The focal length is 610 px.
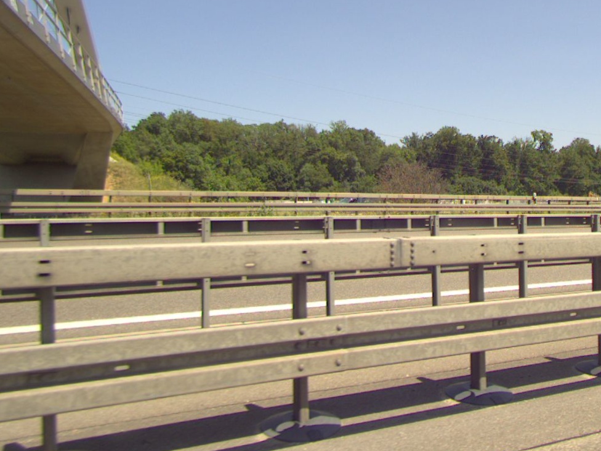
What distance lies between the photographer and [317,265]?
368cm

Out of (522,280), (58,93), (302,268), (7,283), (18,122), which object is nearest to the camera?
(7,283)

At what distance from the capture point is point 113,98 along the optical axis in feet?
130

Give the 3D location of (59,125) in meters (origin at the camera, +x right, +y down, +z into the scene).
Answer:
(-14.46, -6.04, 40.30)

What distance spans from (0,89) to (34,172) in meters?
31.6

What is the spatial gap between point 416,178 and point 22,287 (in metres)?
27.5

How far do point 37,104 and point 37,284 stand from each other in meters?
32.7

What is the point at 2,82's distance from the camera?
2688cm

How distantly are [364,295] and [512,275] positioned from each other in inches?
128

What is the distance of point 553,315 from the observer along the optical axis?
4.08 m

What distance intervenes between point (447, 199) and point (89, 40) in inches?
781

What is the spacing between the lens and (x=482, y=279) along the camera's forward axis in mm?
9665

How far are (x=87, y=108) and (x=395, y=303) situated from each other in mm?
29433

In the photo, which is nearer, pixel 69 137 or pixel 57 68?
pixel 57 68

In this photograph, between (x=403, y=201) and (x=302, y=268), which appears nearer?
(x=302, y=268)

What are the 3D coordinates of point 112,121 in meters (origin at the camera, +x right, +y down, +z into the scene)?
(-11.33, -6.27, 40.00)

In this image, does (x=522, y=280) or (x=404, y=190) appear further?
(x=404, y=190)

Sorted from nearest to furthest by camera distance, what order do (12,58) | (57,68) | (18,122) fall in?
(12,58)
(57,68)
(18,122)

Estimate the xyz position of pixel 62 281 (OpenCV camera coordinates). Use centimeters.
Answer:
(-113, 26, 324)

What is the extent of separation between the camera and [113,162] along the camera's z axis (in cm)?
6076

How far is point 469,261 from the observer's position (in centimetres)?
421

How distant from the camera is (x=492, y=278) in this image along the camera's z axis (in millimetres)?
9865

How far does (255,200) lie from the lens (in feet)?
76.8
